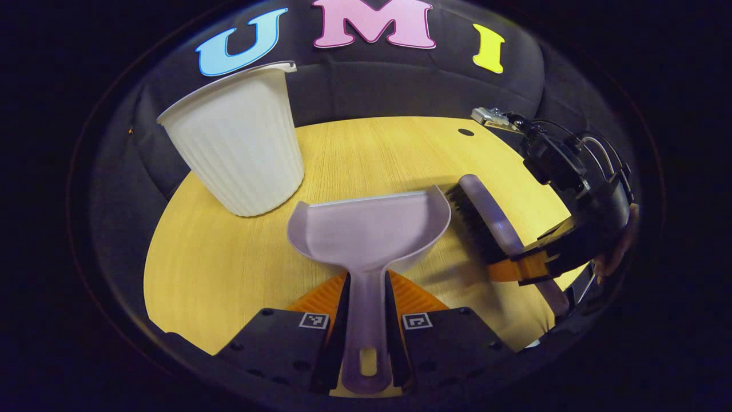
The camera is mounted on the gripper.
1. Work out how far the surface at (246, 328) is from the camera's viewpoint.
~0.056 meters
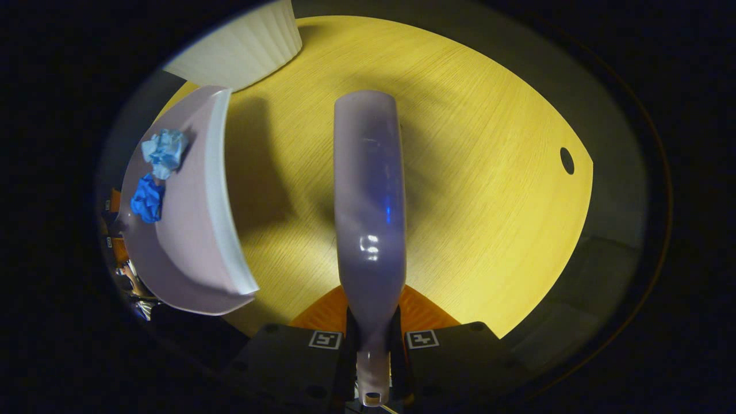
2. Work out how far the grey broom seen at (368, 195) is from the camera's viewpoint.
~0.095 meters
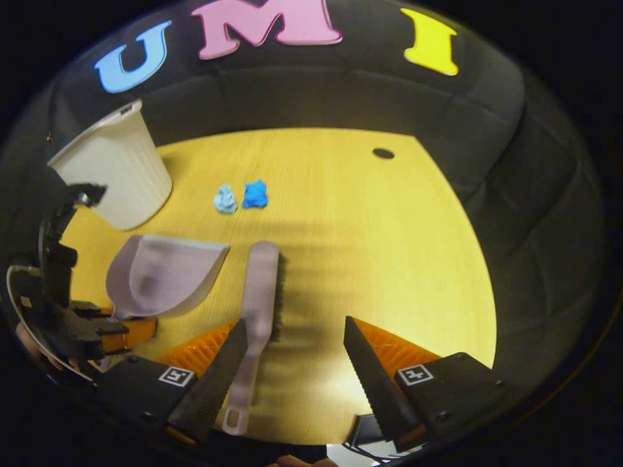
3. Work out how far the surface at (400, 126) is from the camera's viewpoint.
~0.466 meters
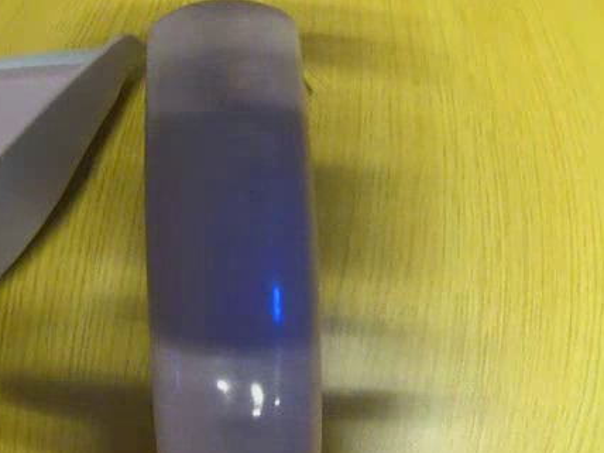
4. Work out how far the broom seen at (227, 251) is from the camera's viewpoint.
~0.094 meters
